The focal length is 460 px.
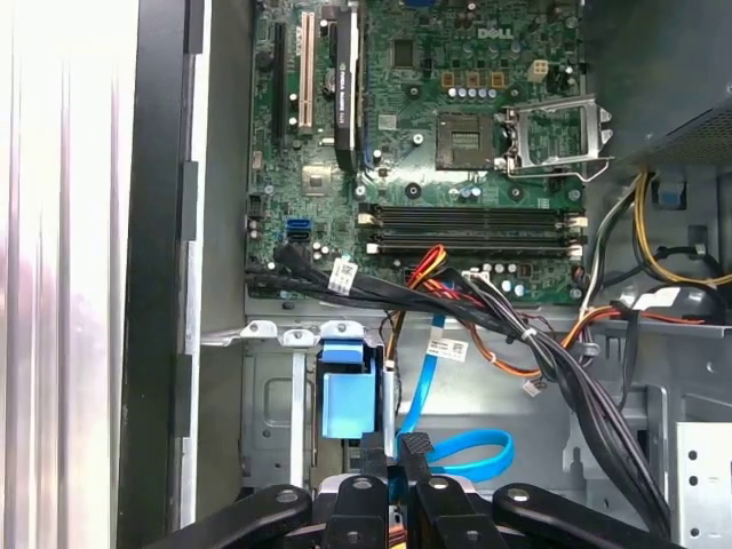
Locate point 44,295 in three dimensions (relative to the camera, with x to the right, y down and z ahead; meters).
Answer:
(-0.247, 0.013, 0.347)

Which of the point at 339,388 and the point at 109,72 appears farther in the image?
the point at 109,72

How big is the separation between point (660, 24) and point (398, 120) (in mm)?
167

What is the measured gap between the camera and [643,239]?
0.304 metres

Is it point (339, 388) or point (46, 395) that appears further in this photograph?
point (46, 395)

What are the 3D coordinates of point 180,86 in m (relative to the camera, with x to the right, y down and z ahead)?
(-0.071, -0.075, 0.176)

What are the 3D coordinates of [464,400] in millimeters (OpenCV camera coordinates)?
(77, 91, 341)

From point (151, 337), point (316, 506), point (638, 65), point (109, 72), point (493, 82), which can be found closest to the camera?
point (316, 506)

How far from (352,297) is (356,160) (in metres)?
0.096

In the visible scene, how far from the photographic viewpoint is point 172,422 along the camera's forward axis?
172mm

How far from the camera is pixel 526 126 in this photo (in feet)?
1.072

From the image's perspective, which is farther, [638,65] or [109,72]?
[109,72]

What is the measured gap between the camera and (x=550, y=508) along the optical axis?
0.103 meters

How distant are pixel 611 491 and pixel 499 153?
24.3 centimetres

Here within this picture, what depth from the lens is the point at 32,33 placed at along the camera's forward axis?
357mm

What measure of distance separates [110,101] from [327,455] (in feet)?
1.075

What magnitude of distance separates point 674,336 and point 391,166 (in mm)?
206

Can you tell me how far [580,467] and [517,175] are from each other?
0.202 m

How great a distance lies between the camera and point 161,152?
0.174 meters

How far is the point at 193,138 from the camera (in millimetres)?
181

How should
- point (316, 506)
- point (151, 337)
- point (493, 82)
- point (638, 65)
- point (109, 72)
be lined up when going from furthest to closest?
point (109, 72)
point (493, 82)
point (638, 65)
point (151, 337)
point (316, 506)

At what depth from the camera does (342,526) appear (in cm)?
9.2

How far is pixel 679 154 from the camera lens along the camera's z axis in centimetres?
28.3
